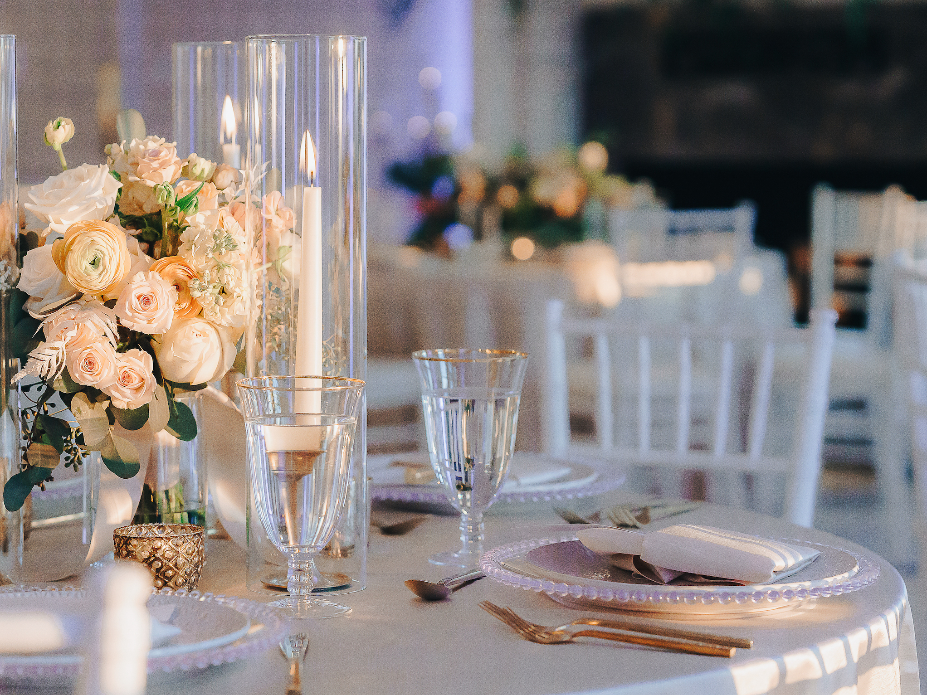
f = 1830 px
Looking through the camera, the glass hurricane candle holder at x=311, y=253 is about 1.67 m away.
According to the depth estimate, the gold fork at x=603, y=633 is 1.46 m from the camera.
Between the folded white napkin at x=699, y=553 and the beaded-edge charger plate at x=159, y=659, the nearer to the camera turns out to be the beaded-edge charger plate.
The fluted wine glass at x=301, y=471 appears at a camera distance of 1.45 m.
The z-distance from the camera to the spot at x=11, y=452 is 1.66 m.
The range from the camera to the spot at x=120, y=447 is 1.64 m.
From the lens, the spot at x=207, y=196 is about 1.73 m away.
